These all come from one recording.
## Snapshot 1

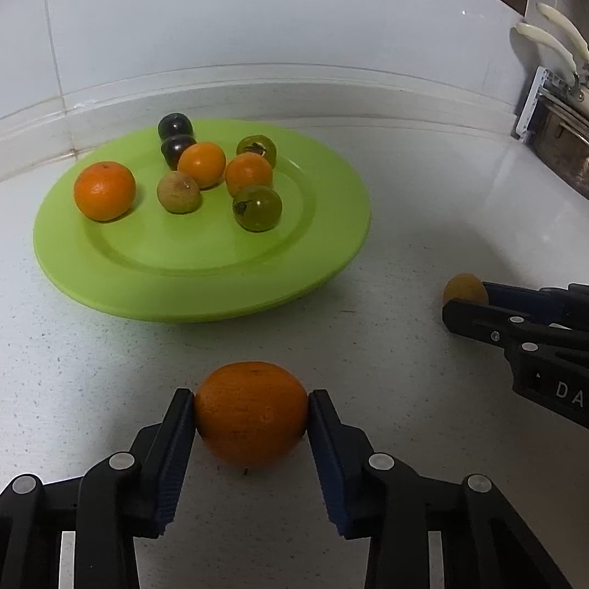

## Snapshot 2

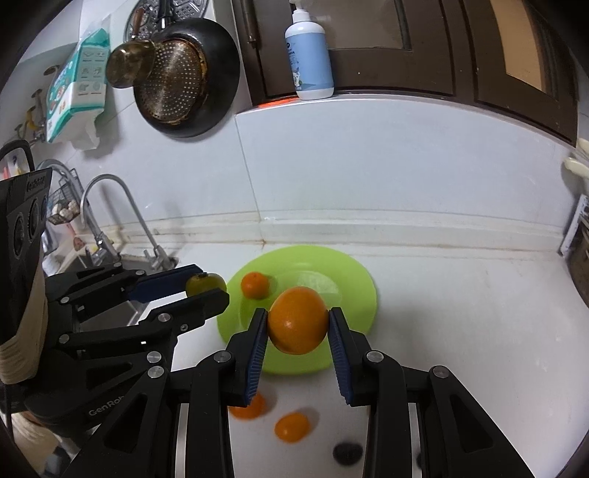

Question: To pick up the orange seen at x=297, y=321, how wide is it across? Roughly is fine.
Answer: 3 cm

